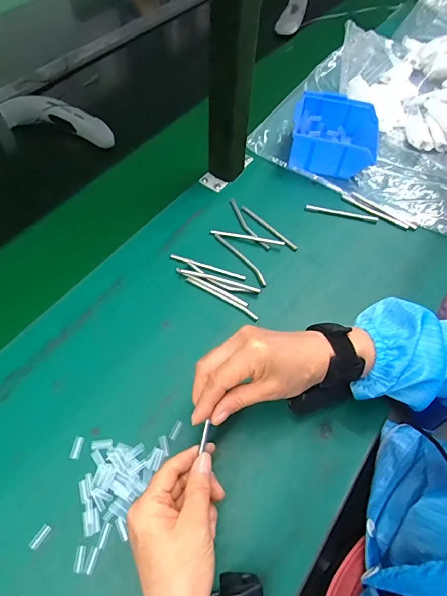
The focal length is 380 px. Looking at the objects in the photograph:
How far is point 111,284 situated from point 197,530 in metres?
0.311

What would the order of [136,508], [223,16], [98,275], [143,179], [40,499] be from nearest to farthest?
1. [136,508]
2. [40,499]
3. [223,16]
4. [98,275]
5. [143,179]

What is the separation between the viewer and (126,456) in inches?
15.02

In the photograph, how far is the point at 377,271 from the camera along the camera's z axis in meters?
0.535

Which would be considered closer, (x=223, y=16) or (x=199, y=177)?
(x=223, y=16)

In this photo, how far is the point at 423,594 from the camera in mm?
275

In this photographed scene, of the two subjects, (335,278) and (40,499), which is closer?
(40,499)

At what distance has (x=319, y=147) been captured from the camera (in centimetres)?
58.8

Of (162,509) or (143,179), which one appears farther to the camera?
(143,179)

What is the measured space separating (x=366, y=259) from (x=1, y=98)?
720mm

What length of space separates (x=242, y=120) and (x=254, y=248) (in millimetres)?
176

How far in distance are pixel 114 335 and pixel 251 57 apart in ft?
1.230

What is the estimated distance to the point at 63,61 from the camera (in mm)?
764

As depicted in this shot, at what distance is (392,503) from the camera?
1.589 feet

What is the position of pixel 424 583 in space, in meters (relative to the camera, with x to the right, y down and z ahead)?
(0.147, 0.208, 0.280)

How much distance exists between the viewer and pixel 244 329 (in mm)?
338

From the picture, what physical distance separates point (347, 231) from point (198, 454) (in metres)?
0.386

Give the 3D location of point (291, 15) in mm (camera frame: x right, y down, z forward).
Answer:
(168, -698, 946)

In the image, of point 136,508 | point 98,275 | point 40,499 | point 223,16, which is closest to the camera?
point 136,508

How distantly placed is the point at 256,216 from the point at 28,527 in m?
0.456

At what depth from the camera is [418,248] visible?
1.823ft

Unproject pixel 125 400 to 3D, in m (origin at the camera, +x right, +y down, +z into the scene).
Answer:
(-0.107, 0.112, 0.421)

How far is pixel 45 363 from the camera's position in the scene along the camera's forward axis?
0.437 m
